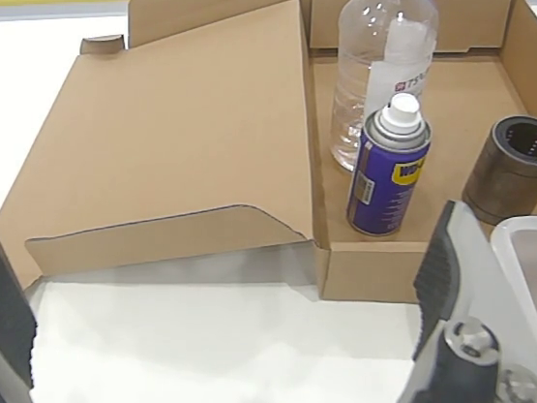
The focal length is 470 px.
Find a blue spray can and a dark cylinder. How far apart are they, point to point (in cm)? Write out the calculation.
Blue spray can: pixel (395, 142), depth ≈ 28.9 cm
Dark cylinder: pixel (523, 153), depth ≈ 33.2 cm
Gap in the image plane ≈ 11.3 cm
Depth gap = 33.2 − 28.9 = 4.3 cm
Total distance = √(gap in the image plane² + depth gap²) = √(11.3² + 4.3²) = 12.1 cm
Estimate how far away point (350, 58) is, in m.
0.33
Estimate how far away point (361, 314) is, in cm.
32.0
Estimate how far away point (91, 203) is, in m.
0.39
